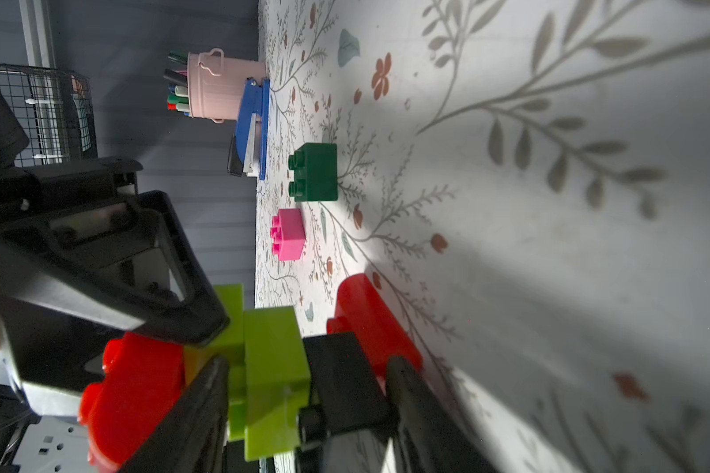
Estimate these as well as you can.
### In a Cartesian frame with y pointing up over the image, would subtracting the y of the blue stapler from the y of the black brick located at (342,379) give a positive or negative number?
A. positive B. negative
B

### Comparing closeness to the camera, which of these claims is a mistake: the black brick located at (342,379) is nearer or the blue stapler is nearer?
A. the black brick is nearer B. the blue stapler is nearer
B

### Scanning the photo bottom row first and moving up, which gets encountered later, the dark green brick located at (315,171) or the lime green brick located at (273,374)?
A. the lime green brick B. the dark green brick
B

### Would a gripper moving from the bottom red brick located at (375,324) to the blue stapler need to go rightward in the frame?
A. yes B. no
B

